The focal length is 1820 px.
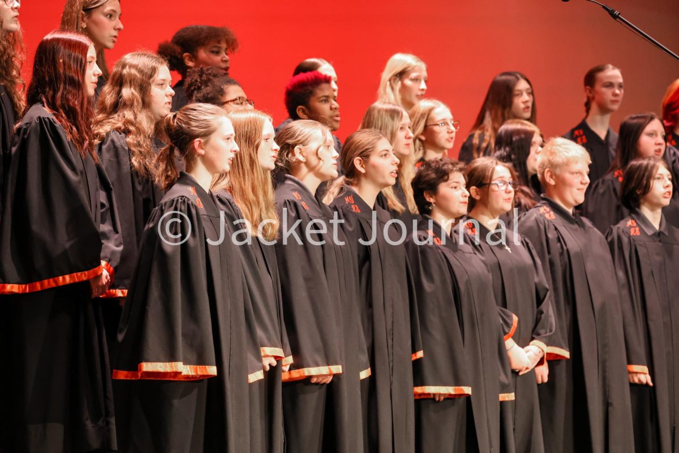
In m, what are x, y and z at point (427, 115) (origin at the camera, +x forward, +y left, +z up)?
(10.56, -0.51, 0.64)

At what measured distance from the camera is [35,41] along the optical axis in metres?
10.6

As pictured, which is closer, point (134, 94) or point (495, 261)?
point (134, 94)

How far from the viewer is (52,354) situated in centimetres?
653

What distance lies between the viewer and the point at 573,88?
1391cm

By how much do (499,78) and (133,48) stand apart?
245cm

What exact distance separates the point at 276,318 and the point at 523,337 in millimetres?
2586

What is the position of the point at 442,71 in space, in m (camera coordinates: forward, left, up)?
(13.23, -0.75, 1.13)

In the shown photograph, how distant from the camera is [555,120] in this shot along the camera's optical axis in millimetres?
13836

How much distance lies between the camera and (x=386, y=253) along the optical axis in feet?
28.1

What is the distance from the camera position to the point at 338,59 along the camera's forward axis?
12.5 meters

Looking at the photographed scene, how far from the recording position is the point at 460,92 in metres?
13.3

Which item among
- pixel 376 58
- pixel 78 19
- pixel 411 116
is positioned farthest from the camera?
pixel 376 58

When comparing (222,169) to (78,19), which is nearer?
(222,169)

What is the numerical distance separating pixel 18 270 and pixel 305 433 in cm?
171

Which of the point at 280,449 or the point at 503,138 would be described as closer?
the point at 280,449

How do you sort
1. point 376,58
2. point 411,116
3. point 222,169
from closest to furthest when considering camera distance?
point 222,169 → point 411,116 → point 376,58

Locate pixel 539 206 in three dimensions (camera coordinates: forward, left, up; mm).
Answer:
(10500, -1156, 116)

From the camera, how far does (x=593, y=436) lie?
970 centimetres

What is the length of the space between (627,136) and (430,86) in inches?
78.9

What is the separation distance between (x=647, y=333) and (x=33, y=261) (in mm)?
5012

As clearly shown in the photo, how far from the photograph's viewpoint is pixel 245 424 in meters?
6.76

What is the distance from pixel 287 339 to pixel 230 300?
2.30 ft
